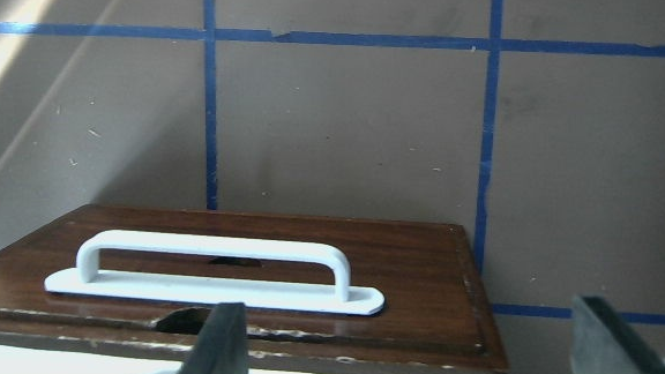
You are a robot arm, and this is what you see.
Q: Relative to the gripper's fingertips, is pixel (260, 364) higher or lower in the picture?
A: In the picture, pixel (260, 364) appears lower than the gripper's fingertips.
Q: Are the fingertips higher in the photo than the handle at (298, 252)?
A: No.
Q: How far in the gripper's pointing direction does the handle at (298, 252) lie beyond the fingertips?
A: The handle at (298, 252) is 16.4 centimetres ahead.
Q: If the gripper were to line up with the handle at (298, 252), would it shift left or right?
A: My answer: left.
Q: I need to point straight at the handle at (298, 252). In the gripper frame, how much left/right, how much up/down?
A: Move 5.5 centimetres to the left and 4.3 centimetres down.
